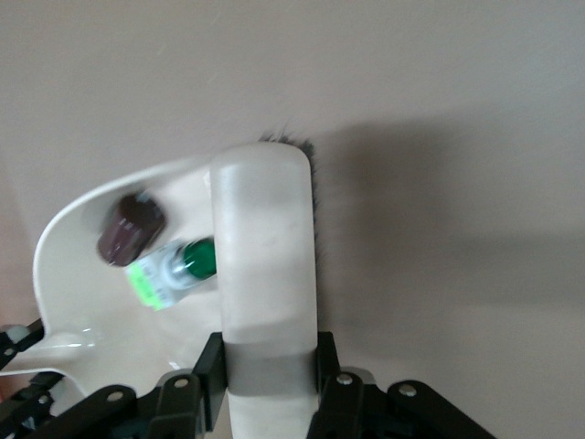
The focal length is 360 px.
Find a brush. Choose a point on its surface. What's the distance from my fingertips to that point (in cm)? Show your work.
Where the fingertips would meet: pixel (271, 349), depth ≈ 16.4 cm
Brush: pixel (262, 265), depth ≈ 13.9 cm
Ahead = object depth - fingertip depth = 13.9 - 16.4 = -2.5 cm
Right of the fingertips ≈ -0.2 cm
Down from the fingertips ≈ -4.2 cm
Distance = √(ahead² + right² + down²) = √((-2.5)² + (-0.2)² + (-4.2)²) = 4.9 cm
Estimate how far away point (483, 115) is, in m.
0.170
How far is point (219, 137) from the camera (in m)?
0.236
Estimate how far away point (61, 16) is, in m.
0.260
